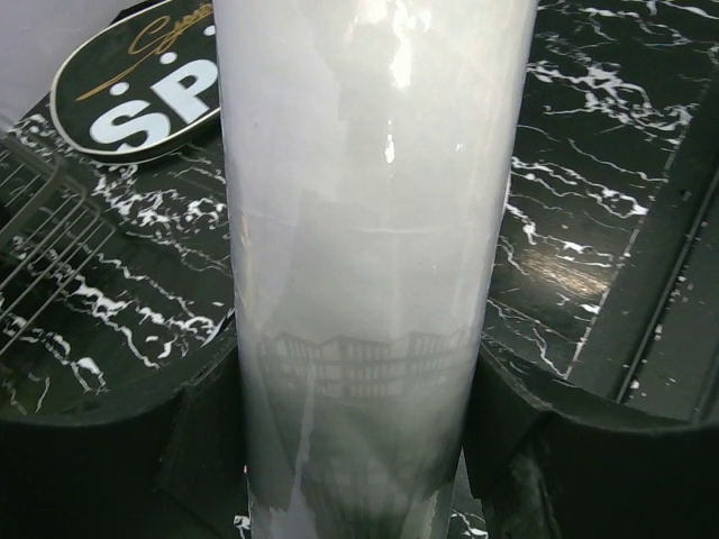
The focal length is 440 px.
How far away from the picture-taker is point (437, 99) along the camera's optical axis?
0.232 ft

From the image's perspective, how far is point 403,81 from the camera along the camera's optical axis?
2.70 inches

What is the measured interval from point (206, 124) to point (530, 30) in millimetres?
476

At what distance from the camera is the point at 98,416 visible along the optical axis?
65mm

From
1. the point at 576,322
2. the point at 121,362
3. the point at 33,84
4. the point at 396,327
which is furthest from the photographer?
the point at 33,84

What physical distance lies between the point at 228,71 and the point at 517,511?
101mm

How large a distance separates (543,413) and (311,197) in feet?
0.18

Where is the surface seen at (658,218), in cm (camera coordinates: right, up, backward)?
(26.1, 4.8, -37.9)

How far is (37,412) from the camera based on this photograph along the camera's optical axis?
39.4 cm

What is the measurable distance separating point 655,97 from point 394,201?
1.577 feet

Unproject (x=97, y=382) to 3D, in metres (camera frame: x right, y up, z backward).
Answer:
(-0.241, -0.099, -0.397)

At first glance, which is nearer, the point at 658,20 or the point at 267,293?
the point at 267,293

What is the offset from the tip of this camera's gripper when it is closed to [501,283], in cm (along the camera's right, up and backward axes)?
(12.3, 1.1, -22.7)

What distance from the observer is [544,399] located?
8.3cm

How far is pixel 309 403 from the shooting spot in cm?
8.7

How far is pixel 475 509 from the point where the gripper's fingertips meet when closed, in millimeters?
238

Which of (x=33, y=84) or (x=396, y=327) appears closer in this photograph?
(x=396, y=327)

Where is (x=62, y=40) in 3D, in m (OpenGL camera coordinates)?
(-0.390, 0.304, -0.565)

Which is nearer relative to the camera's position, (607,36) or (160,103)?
(607,36)

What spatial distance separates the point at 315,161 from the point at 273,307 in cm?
2.9

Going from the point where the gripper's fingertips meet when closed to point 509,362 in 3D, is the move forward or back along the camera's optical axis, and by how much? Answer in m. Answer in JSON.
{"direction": "back", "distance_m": 0.045}

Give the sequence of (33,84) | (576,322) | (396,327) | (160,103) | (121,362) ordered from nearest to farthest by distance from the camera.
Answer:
(396,327), (576,322), (121,362), (160,103), (33,84)

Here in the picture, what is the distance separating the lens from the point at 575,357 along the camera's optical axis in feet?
1.13

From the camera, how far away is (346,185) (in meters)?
0.07

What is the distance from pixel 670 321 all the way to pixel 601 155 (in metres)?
0.17

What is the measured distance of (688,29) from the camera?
0.45 m

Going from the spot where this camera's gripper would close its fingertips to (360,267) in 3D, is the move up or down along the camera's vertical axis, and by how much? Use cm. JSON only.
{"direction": "up", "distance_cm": 2.0}
